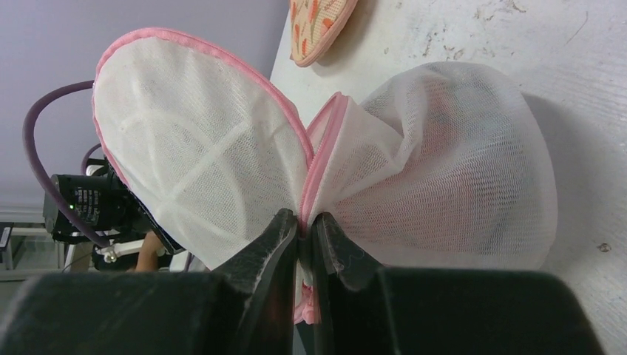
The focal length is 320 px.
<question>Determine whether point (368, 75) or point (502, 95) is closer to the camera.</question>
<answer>Point (502, 95).</answer>
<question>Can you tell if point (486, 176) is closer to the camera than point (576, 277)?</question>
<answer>Yep.</answer>
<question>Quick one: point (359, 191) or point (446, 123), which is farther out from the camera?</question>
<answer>Point (446, 123).</answer>
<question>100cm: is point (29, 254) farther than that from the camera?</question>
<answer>Yep.</answer>
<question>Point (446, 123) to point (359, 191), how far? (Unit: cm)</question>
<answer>Approximately 6.9cm.</answer>
